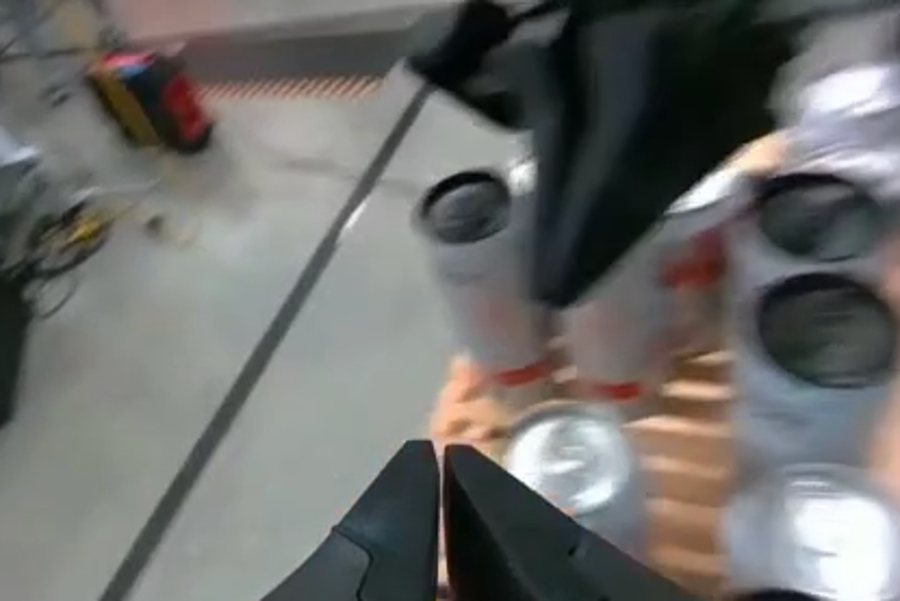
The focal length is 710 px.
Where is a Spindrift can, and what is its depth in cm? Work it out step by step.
Location: (818, 335)
Endpoints: (816, 274), (816, 461)
Apparent span = 461 - 274 = 187 px
Physical span ≈ 7.0 cm
Depth = focal length · physical span / apparent span = 710 · 7.0 / 187 = 26.6 cm
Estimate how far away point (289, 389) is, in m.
1.919
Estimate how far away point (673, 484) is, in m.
0.392
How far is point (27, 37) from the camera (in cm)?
365.0
